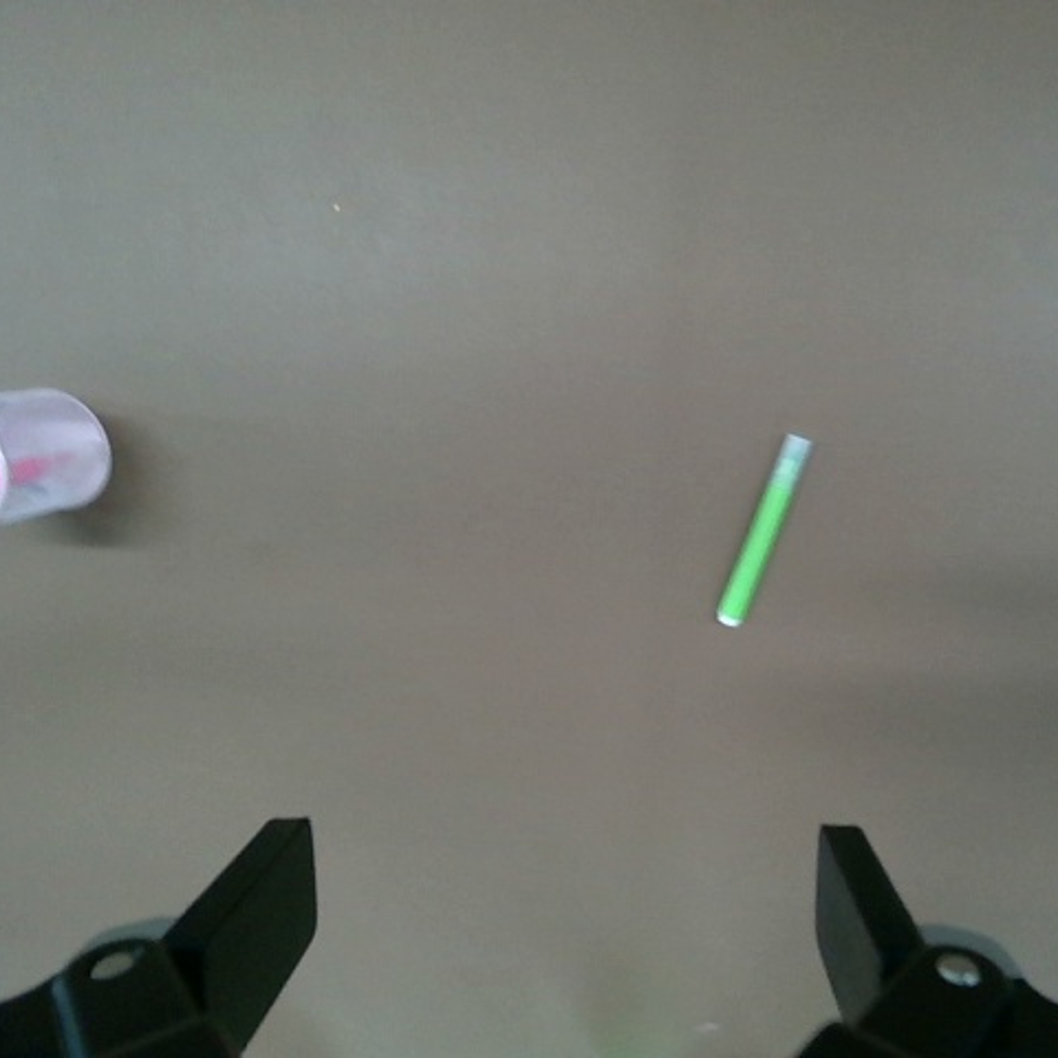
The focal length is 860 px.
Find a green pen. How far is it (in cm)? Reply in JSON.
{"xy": [774, 501], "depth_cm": 55.0}
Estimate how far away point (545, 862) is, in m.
0.626
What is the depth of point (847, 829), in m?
0.137
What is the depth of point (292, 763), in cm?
62.4
